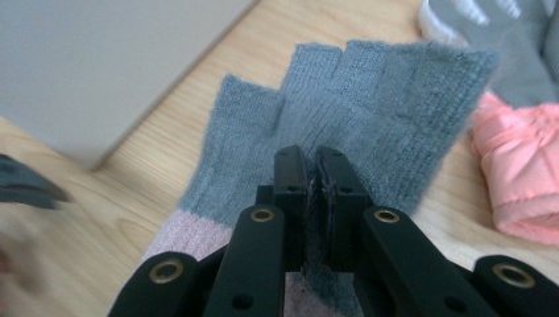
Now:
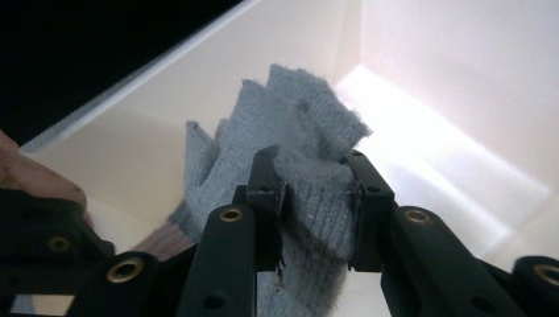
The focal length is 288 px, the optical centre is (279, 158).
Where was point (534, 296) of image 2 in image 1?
on the gripper
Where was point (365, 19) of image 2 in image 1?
out of view
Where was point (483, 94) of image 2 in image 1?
out of view
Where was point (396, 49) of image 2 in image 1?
out of view
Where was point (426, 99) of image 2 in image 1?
out of view
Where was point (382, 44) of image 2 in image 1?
out of view
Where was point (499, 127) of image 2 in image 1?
out of view
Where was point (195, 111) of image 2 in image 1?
out of view
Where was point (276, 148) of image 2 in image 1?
moved
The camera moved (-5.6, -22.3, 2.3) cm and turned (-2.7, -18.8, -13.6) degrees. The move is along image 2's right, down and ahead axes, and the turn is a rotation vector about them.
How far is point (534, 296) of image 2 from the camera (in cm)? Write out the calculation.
Match in image 1: it moves with the camera, so can't triangulate
Estimated depth ≈ 5.1 cm
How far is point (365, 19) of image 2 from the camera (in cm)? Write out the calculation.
Match in image 1: out of view, so can't triangulate
Estimated depth ≈ 26.1 cm
